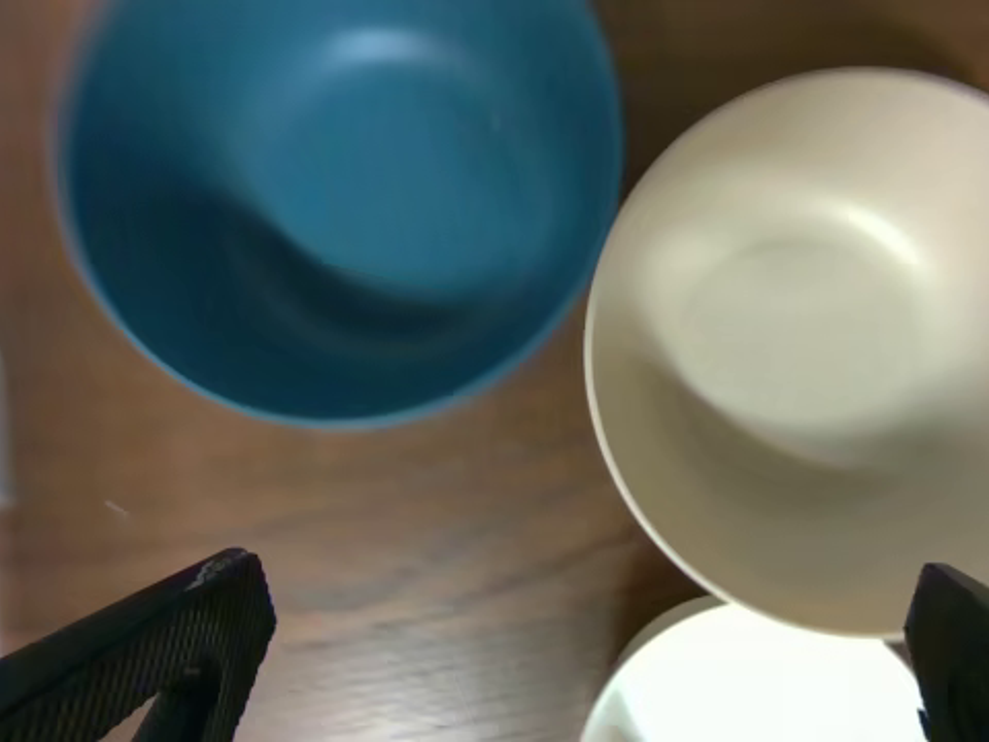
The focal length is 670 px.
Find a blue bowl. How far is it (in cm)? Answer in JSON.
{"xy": [340, 157], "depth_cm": 26.9}
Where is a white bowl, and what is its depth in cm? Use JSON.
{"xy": [870, 330], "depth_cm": 26.6}
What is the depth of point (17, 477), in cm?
26.5
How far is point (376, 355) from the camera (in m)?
0.264
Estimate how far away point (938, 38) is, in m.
0.268
